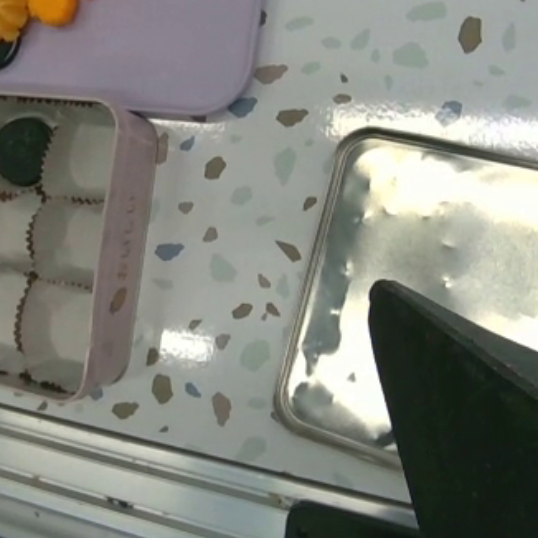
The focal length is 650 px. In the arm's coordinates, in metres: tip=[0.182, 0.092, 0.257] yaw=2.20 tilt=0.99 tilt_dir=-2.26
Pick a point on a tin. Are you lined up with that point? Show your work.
Tin: pixel (126, 259)
Going straight down, the gripper lands at: (331, 274)
Gap right in the image ≈ -0.123 m
Gap up in the image ≈ 0.008 m
Image right, in the arm's axes = (cos(yaw), sin(yaw)) = (cos(2.20), sin(2.20)) = (-0.589, 0.808)
Image up, in the arm's axes = (-sin(yaw), cos(yaw)) = (-0.808, -0.589)
Move = gap right × image right + gap up × image up = -0.123 × (-0.589, 0.808) + 0.008 × (-0.808, -0.589) = (0.066, -0.104) m
New position = tip + move = (0.182, 0.092) + (0.066, -0.104) = (0.248, -0.012) m
Distance to move = √(0.066² + (-0.104)²) = 0.123 m
Lined up (within 0.02 m)? 0.123 ≥ 0.02, so no
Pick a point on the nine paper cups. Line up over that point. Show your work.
Nine paper cups: pixel (66, 309)
Going straight down, the gripper lands at: (331, 274)
Gap right in the image ≈ -0.169 m
Gap up in the image ≈ -0.025 m
Image right, in the arm's axes = (cos(yaw), sin(yaw)) = (cos(2.20), sin(2.20)) = (-0.589, 0.808)
Image up, in the arm's axes = (-sin(yaw), cos(yaw)) = (-0.808, -0.589)
Move = gap right × image right + gap up × image up = -0.169 × (-0.589, 0.808) + (-0.025) × (-0.808, -0.589) = (0.120, -0.122) m
New position = tip + move = (0.182, 0.092) + (0.120, -0.122) = (0.302, -0.030) m
Distance to move = √(0.120² + (-0.122)²) = 0.171 m
Lined up before moving (within 0.02 m)? 0.171 ≥ 0.02, so no
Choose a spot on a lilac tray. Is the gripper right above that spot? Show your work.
Lilac tray: pixel (190, 28)
Going straight down, the gripper lands at: (331, 274)
Gap right in the image ≈ -0.087 m
Gap up in the image ≈ 0.156 m
Image right, in the arm's axes = (cos(yaw), sin(yaw)) = (cos(2.20), sin(2.20)) = (-0.589, 0.808)
Image up, in the arm's axes = (-sin(yaw), cos(yaw)) = (-0.808, -0.589)
Move = gap right × image right + gap up × image up = -0.087 × (-0.589, 0.808) + 0.156 × (-0.808, -0.589) = (-0.075, -0.162) m
New position = tip + move = (0.182, 0.092) + (-0.075, -0.162) = (0.107, -0.070) m
Distance to move = √((-0.075)² + (-0.162)²) = 0.179 m
Lined up (within 0.02 m)? 0.179 ≥ 0.02, so no
